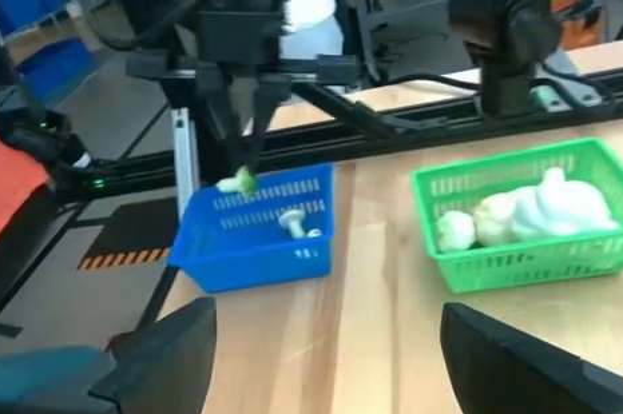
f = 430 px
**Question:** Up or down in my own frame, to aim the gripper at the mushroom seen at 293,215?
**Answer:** Down

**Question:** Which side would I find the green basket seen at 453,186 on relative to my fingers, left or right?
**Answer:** right

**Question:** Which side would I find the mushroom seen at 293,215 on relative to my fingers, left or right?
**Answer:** left

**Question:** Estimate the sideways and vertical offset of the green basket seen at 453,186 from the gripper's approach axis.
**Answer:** 13.2 centimetres to the right, 3.3 centimetres down

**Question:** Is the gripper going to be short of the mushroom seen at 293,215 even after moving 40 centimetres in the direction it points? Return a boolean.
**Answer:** False

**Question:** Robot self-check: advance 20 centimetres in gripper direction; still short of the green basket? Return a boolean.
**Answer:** True

